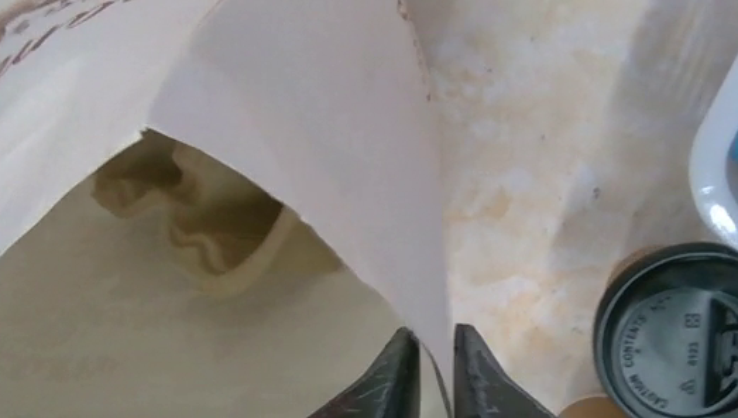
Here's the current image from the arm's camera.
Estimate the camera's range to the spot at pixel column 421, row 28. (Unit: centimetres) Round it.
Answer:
36 cm.
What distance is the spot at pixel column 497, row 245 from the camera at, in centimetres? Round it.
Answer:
36 cm.
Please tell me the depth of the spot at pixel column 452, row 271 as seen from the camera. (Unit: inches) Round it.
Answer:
14 in.
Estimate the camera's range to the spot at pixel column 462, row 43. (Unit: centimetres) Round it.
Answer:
35 cm.
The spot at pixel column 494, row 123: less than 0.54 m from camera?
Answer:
Yes.
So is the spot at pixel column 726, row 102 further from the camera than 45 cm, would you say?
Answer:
No.
